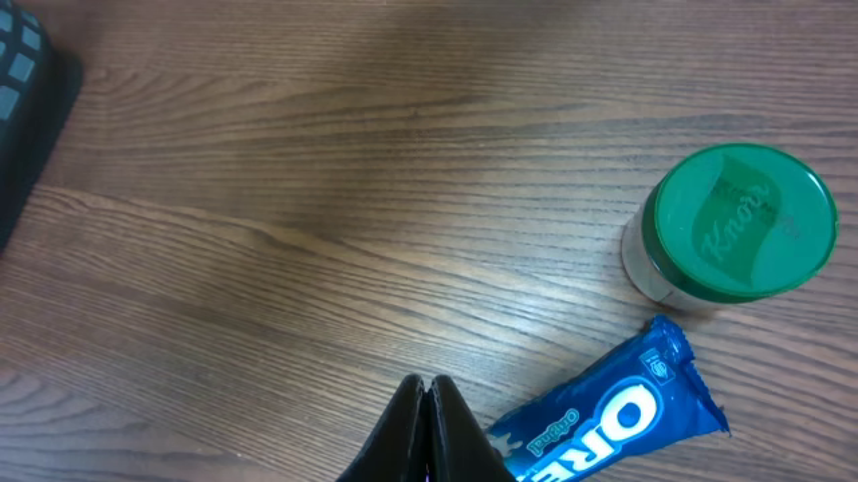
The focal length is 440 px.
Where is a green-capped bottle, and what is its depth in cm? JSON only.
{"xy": [731, 233], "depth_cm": 17.5}
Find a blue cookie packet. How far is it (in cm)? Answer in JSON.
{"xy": [636, 406], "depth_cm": 20.9}
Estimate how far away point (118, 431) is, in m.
0.328
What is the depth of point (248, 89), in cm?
36.7
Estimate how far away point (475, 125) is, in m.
0.306
